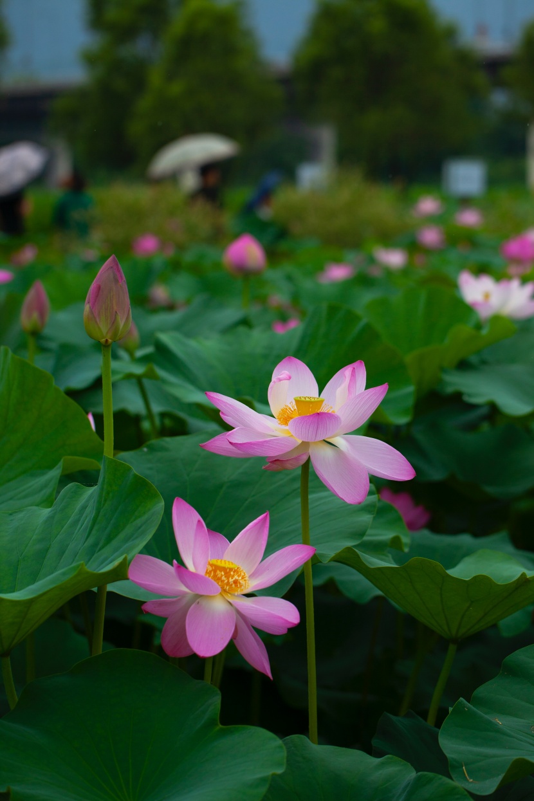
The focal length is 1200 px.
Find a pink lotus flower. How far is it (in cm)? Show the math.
Pixel: (313, 429)
Edges: (207, 397), (412, 468)
Size in pixels = √((412 − 207)² + (468 − 397)²) = 217 px
Actual size ≈ 20.4 cm
Depth = focal length × actual size / size in pixels = 1200 × 20.4 / 217 = 112.8 cm
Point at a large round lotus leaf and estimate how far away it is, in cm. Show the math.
Pixel: (266, 349)
Edges: (156, 361), (403, 361)
Size in pixels = 403 − 156 = 247 px
Actual size ≈ 37.4 cm
Depth = focal length × actual size / size in pixels = 1200 × 37.4 / 247 = 181.7 cm
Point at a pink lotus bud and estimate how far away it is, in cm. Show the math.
Pixel: (108, 305)
Edges: (105, 344), (112, 255)
Size in pixels = √((112 − 105)² + (344 − 255)²) = 89 px
Actual size ≈ 9.2 cm
Depth = focal length × actual size / size in pixels = 1200 × 9.2 / 89 = 124.0 cm
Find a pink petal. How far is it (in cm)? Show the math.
Pixel: (190, 536)
Edges: (179, 498), (202, 575)
Size in pixels = √((202 − 179)² + (575 − 498)²) = 80 px
Actual size ≈ 7.4 cm
Depth = focal length × actual size / size in pixels = 1200 × 7.4 / 80 = 111.0 cm
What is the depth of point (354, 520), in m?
1.29
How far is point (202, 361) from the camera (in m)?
1.83
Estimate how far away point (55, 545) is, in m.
1.21
